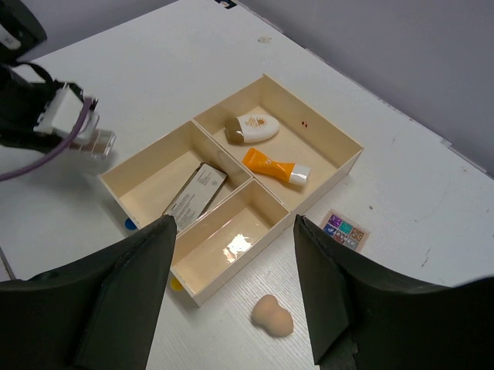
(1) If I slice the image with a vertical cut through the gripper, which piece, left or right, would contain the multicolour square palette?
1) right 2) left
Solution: 1)
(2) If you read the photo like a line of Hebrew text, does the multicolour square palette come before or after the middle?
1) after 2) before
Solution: 2)
